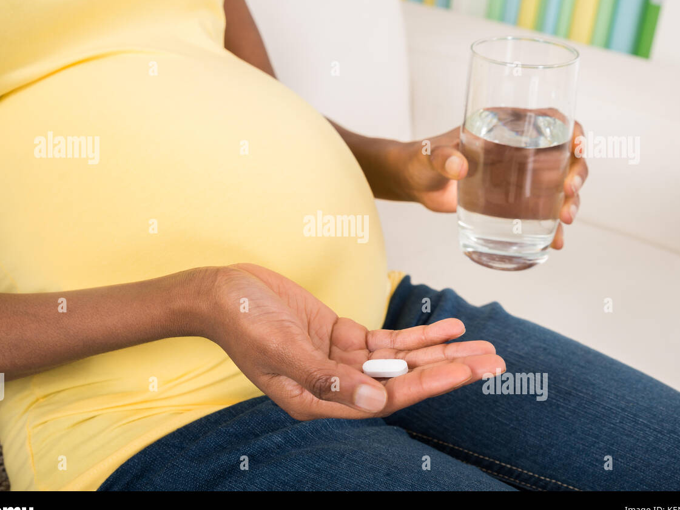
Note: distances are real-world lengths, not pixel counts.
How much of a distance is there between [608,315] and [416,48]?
0.61 meters

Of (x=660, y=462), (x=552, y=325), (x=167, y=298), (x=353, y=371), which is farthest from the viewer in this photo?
(x=552, y=325)

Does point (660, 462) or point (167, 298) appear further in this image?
point (660, 462)

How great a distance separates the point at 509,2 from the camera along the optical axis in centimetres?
174

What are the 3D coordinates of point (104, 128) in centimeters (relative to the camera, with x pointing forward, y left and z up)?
(61, 20, 11)

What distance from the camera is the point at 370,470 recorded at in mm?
586

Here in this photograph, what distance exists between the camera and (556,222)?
2.40ft

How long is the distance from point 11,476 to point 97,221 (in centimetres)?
25

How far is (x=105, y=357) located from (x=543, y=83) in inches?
17.9

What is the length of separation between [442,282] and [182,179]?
535 millimetres

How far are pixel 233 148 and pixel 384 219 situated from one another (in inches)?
23.3

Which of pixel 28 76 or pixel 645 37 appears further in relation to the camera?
pixel 645 37

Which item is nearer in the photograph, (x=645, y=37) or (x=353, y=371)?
(x=353, y=371)

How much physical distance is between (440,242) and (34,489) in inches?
28.3

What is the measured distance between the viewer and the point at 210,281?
0.55 metres

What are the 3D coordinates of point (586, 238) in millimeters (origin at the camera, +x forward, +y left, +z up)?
(1167, -398, 26)

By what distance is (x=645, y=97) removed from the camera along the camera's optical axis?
1.14 m

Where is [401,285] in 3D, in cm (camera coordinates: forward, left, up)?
(85, -7, -4)

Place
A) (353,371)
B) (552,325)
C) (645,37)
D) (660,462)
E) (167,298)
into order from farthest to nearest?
(645,37) > (552,325) > (660,462) > (167,298) > (353,371)

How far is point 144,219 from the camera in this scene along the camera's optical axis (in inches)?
23.8

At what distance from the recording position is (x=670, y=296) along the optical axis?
1030 mm

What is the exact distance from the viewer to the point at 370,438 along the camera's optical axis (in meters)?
0.64

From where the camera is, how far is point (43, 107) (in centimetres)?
62
